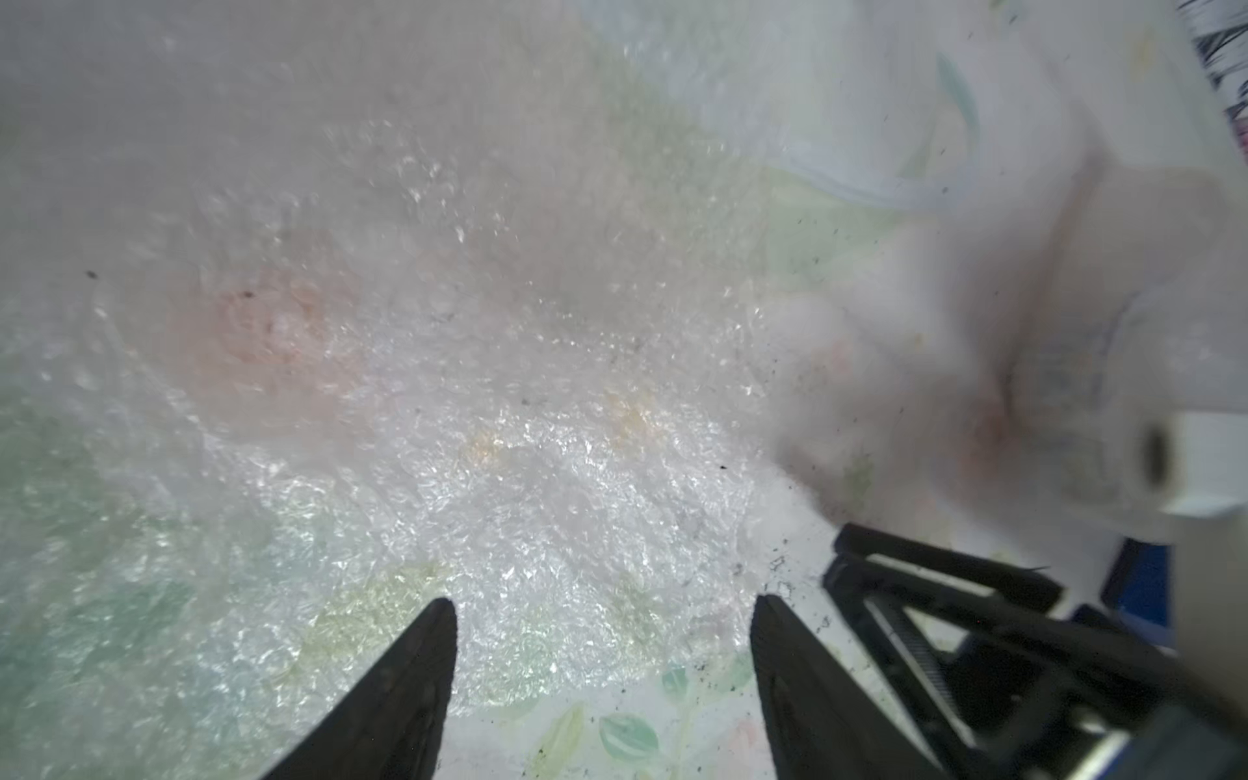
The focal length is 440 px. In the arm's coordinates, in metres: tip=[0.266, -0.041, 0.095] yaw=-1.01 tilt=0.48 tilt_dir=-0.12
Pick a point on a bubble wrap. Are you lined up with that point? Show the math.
Bubble wrap: at (540, 473)
Spot straight below the gripper: (548, 494)
Gap right in the image ≈ -0.003 m
Gap up in the image ≈ 0.009 m
Image right, in the arm's axes = (cos(yaw), sin(yaw)) = (cos(-1.01), sin(-1.01)) = (0.532, -0.847)
Image up, in the arm's axes = (-sin(yaw), cos(yaw)) = (0.847, 0.532)
Move = gap right × image right + gap up × image up = -0.003 × (0.532, -0.847) + 0.009 × (0.847, 0.532) = (0.006, 0.007) m
New position = tip + move = (0.266, -0.041) + (0.006, 0.007) = (0.272, -0.034) m
Length of the move = √(0.006² + 0.007²) = 0.009 m
Lined up (within 0.02 m)? 0.009 < 0.02, so yes
